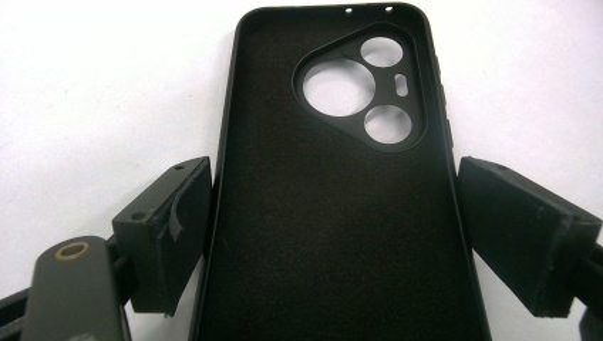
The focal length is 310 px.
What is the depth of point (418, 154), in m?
0.095
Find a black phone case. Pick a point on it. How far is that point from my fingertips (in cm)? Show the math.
Where the fingertips would meet: at (329, 188), depth ≈ 11.2 cm
Black phone case: at (340, 260), depth ≈ 8.0 cm
Ahead = object depth - fingertip depth = 8.0 - 11.2 = -3.2 cm
Right of the fingertips ≈ 0.0 cm
Down from the fingertips ≈ 1.7 cm
Straight-line distance = sqrt(ahead^2 + right^2 + down^2) = sqrt((-3.2)^2 + 0.0^2 + 1.7^2) = 3.6 cm
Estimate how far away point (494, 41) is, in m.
0.148
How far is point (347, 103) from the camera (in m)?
0.115
